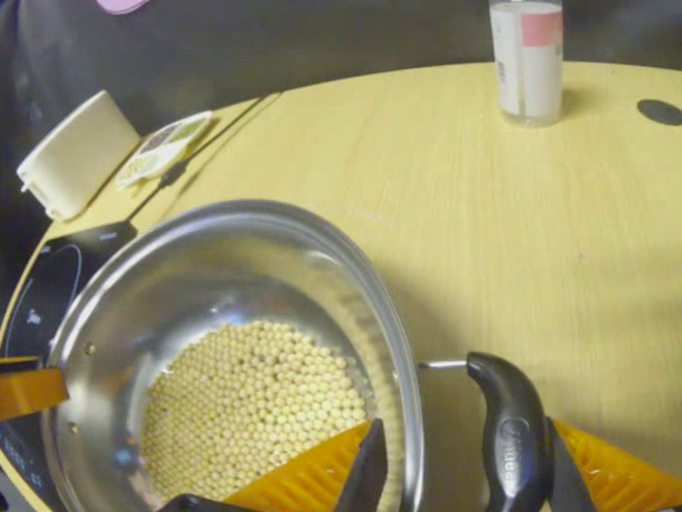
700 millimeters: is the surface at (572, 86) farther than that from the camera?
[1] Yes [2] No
[2] No
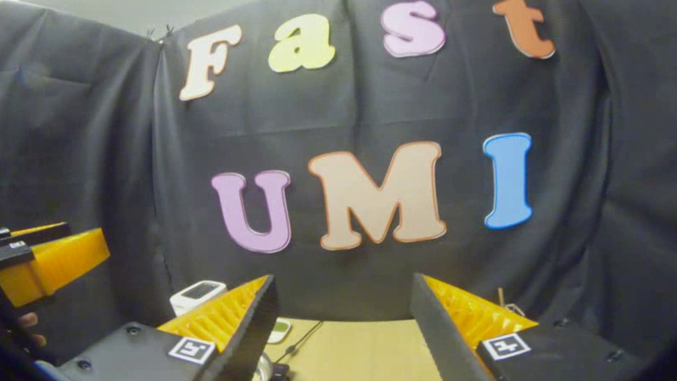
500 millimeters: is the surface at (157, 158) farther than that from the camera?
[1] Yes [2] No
[1] Yes
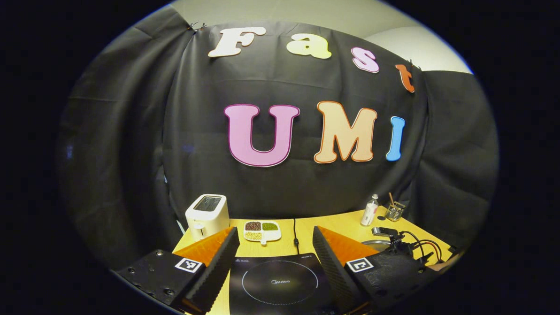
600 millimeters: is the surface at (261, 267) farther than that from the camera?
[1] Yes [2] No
[2] No
